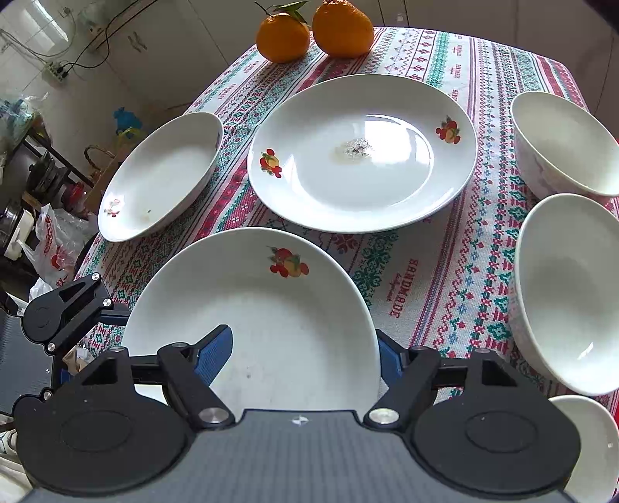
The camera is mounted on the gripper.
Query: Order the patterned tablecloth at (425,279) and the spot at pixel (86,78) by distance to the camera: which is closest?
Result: The patterned tablecloth at (425,279).
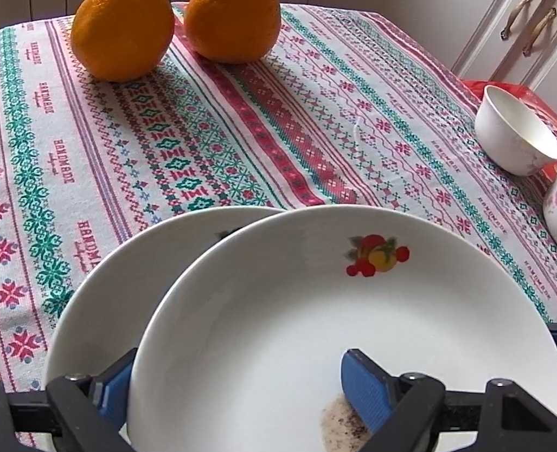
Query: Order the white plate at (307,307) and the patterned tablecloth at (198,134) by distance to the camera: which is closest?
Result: The white plate.
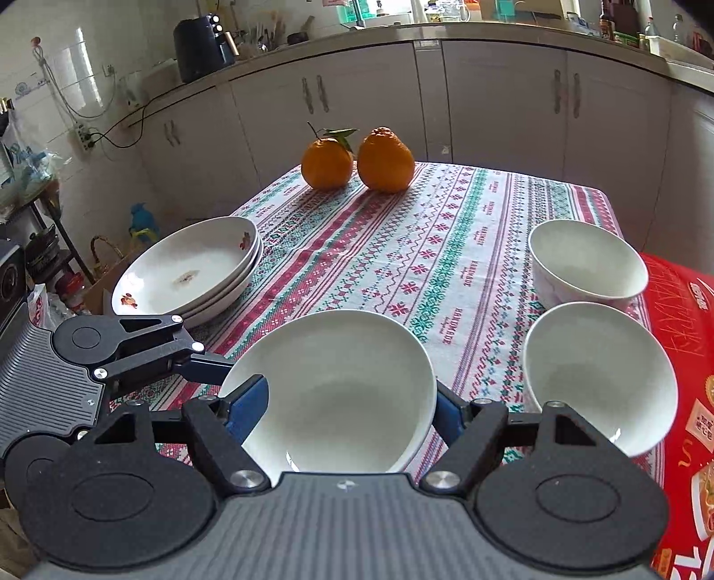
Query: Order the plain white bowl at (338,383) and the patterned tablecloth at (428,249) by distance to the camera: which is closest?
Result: The plain white bowl.
